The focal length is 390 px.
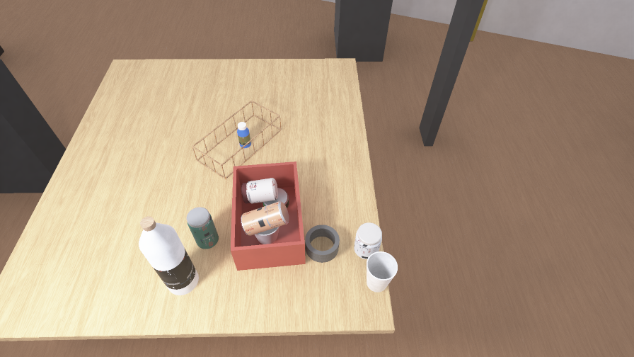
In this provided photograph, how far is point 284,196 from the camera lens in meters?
1.25

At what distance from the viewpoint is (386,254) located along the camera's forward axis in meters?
1.05

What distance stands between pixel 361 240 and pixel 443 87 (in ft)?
4.90

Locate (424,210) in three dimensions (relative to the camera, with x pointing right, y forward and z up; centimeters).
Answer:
(64.8, 231.4, -18.9)

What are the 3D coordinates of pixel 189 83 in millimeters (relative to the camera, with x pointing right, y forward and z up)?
(-553, 1668, 409)

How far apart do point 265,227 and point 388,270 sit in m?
0.36

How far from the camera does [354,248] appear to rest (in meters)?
1.16

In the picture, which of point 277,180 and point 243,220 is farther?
point 277,180

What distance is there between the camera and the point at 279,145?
4.737ft

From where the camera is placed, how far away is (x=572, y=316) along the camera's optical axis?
6.306 feet

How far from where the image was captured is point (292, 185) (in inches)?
51.78

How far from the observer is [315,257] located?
1130 mm

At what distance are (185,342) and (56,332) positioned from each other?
89.5 cm

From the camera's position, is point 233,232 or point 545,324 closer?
point 233,232

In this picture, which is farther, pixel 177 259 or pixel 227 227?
pixel 227 227

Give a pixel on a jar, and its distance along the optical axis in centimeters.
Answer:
(260, 190), 118.3 centimeters

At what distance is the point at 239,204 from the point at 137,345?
1100 millimetres

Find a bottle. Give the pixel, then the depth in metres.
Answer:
[168, 256], 0.919 metres

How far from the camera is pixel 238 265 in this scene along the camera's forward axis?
1.10 m
